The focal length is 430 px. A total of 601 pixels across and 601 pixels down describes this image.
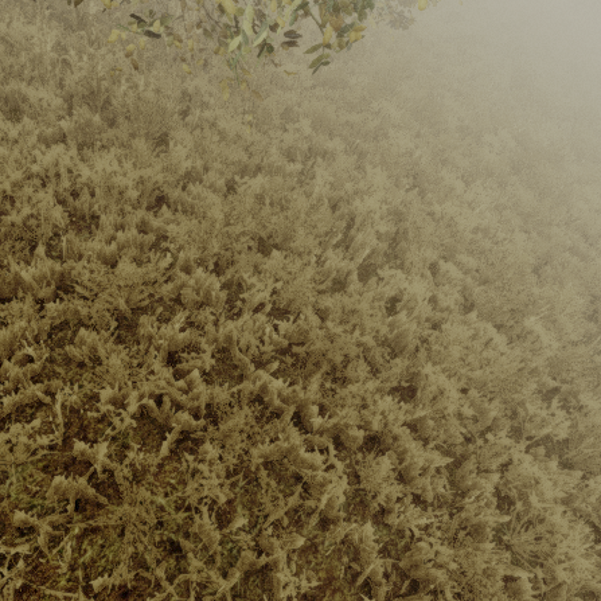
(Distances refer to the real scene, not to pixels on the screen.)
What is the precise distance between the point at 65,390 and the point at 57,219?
158cm

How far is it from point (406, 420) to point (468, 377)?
989 millimetres

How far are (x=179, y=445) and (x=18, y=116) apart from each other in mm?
4681

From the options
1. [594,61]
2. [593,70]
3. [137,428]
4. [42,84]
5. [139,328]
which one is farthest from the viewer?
[594,61]

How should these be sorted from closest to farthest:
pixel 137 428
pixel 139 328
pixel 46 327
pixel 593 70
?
pixel 46 327
pixel 137 428
pixel 139 328
pixel 593 70

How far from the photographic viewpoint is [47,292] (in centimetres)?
368

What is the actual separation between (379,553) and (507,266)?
4060 millimetres

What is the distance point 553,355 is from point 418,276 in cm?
180

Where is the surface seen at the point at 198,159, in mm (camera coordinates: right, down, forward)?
(-1271, -1756, 5184)

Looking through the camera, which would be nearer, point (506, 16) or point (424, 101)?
point (424, 101)

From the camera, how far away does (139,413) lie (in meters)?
3.52

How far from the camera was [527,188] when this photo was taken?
26.3 ft

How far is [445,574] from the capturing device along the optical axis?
324 centimetres

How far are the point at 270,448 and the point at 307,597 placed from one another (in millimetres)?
1033

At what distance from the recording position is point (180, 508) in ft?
10.7

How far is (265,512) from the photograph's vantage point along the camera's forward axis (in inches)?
132

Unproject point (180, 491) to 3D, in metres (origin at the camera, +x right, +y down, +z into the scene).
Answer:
(-0.92, 1.44, 3.33)

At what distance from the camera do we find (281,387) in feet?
12.7

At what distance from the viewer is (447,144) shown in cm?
754

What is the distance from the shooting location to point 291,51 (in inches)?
359

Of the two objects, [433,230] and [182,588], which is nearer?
[182,588]

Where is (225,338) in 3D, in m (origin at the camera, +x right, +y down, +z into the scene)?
(-0.72, 0.34, 4.07)

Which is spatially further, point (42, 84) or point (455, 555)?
point (42, 84)
